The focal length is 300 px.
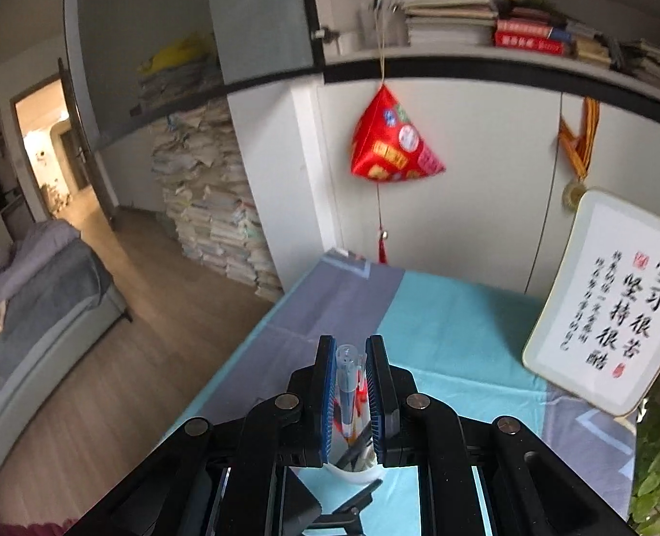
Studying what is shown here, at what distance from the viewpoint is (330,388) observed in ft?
0.30

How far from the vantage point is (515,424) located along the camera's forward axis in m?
0.06

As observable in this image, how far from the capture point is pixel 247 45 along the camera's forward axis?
47.9 cm

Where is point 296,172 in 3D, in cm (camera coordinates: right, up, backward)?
(-8.4, 23.6, -71.2)

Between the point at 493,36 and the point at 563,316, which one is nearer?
the point at 563,316

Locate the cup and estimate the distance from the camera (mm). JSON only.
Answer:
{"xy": [352, 472], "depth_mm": 205}

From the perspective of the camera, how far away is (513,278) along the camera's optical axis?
614 millimetres

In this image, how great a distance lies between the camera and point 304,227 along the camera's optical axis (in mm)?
817

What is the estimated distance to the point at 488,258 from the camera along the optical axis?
62.2 cm

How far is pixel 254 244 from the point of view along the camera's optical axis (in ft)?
3.86

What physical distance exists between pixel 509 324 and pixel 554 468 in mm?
395

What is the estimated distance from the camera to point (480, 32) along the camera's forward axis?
1.257ft

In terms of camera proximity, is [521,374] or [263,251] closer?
[521,374]

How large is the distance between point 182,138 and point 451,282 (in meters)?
1.16

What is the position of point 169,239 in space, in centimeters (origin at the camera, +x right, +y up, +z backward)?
(-120.4, 20.9, -198.4)

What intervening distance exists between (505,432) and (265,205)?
0.86 meters

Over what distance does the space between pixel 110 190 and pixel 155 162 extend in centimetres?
250.7

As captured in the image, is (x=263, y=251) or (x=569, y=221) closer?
(x=569, y=221)
